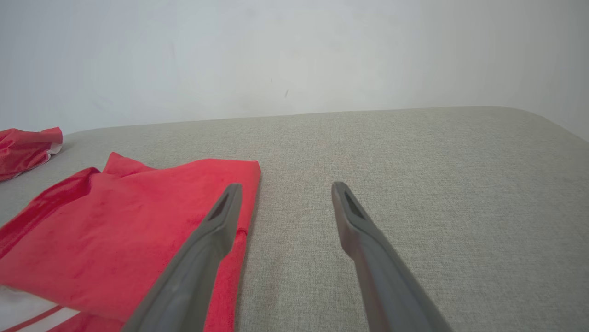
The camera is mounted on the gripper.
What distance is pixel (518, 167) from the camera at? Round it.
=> Around 23cm.
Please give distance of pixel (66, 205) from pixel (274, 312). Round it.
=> Around 21cm.
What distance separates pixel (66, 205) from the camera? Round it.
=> Around 20cm.
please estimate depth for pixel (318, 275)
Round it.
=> Around 16cm.
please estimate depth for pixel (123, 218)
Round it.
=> Around 19cm.
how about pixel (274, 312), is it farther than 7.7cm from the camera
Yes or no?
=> Yes.
